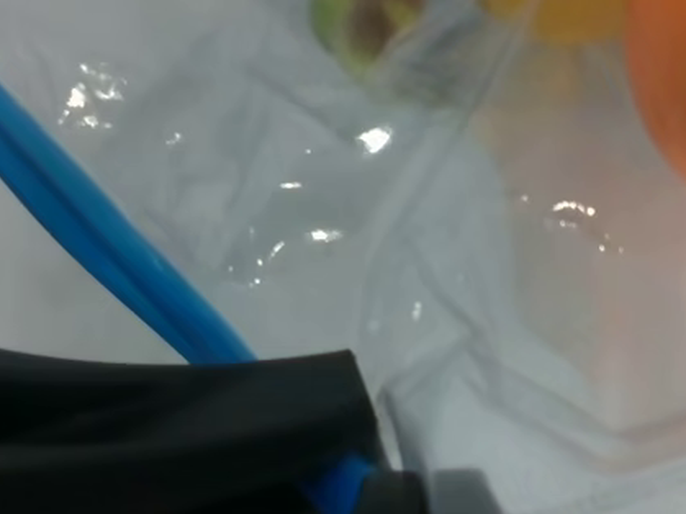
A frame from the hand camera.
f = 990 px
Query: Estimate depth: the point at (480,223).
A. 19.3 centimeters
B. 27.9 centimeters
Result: B. 27.9 centimeters
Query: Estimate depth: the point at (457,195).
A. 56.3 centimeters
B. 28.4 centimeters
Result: B. 28.4 centimeters
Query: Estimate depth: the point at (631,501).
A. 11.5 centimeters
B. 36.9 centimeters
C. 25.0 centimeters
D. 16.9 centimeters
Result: C. 25.0 centimeters
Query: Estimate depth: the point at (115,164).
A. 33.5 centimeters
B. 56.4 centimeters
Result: A. 33.5 centimeters
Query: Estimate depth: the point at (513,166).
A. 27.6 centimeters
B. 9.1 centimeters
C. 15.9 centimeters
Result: A. 27.6 centimeters
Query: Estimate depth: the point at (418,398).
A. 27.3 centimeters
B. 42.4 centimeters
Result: A. 27.3 centimeters
